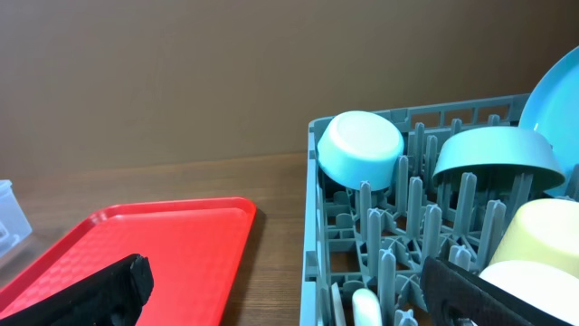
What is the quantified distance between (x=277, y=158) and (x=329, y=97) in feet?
0.54

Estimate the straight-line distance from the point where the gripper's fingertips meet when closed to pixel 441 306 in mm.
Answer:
47

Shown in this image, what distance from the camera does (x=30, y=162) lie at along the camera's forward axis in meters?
0.73

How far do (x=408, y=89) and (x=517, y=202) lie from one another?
32.2cm

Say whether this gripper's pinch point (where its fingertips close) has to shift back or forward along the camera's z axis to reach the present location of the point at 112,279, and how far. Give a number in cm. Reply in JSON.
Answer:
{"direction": "back", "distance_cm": 2.0}

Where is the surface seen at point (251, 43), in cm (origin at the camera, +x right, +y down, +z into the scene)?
(-6.6, -22.4, 55.2)

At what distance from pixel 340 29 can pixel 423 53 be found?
0.16 meters

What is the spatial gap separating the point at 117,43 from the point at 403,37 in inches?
21.59

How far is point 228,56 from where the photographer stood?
567mm

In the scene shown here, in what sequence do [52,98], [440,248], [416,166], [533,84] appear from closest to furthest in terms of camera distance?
[440,248]
[416,166]
[533,84]
[52,98]

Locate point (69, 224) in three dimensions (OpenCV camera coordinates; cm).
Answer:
(-38.0, 10.8, 50.8)

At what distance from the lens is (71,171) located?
0.73 m

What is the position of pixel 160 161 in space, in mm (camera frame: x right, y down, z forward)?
(-297, -1, 688)

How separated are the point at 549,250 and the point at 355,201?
21.7 cm

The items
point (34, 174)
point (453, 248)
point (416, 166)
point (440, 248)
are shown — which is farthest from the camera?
point (34, 174)

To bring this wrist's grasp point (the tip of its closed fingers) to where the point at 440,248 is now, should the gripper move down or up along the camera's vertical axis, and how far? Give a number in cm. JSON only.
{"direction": "down", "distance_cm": 4.8}

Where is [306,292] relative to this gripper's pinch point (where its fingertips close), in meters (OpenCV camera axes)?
(0.013, 0.049, 0.094)

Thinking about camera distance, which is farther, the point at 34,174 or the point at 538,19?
the point at 34,174

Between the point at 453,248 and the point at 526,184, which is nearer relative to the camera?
the point at 453,248

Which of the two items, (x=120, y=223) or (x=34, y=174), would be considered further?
(x=34, y=174)

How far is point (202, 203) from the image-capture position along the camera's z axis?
0.48 meters

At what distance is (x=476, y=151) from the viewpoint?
29.4cm

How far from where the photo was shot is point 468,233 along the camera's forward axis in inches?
12.80

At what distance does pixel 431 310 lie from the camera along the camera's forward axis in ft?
0.30

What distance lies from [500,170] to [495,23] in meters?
0.33

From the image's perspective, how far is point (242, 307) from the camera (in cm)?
30.6

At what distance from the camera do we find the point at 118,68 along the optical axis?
599 mm
